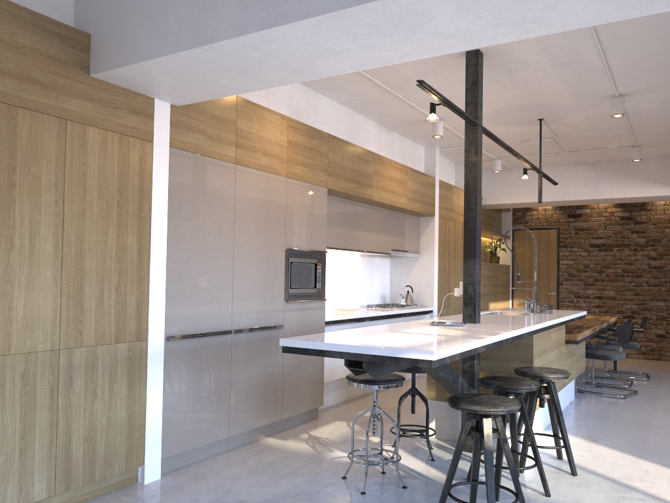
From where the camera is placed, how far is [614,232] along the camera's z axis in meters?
9.47

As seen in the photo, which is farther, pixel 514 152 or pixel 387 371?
pixel 514 152

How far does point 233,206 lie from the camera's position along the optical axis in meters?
4.01

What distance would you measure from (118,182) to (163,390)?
1.25 meters

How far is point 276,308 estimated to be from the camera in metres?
4.43

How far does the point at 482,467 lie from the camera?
12.3ft

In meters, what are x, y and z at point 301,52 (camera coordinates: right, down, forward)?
(-0.15, -0.96, 2.67)

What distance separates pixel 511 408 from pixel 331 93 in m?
3.44

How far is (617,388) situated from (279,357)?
4.20 metres

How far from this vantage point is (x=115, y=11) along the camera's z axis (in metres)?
2.96

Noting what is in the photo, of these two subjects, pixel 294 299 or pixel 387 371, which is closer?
pixel 387 371

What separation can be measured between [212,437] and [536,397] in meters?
2.14

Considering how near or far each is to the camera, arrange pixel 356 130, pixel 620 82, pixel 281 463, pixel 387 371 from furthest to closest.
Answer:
pixel 356 130, pixel 620 82, pixel 281 463, pixel 387 371

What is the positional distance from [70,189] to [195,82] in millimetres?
862

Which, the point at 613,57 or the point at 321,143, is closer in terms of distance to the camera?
the point at 613,57

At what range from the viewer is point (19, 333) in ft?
8.96

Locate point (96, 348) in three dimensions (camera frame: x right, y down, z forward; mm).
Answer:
(-1268, 466, 3084)

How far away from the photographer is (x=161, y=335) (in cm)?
347

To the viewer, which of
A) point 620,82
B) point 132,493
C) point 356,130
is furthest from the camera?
point 356,130

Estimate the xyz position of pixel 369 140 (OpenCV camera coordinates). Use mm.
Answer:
(358, -1247, 6038)

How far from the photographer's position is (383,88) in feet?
16.5

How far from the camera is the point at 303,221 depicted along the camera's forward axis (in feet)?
15.6

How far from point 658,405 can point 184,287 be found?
4.87 metres
